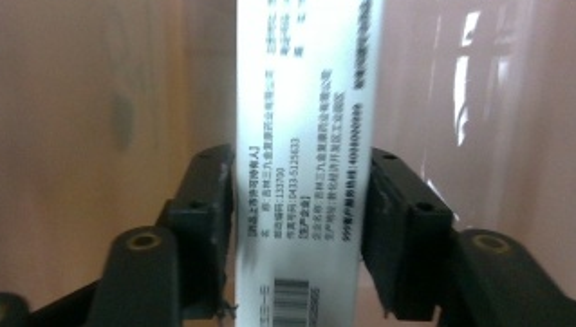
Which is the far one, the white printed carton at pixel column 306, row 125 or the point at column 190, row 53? The point at column 190, row 53
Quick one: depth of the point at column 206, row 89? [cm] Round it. 17 centimeters
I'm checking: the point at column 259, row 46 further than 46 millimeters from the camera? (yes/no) Yes
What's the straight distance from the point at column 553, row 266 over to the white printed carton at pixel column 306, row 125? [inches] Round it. 7 inches
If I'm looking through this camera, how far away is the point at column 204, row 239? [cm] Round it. 7 centimeters
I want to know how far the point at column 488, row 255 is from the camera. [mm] 71 millimeters
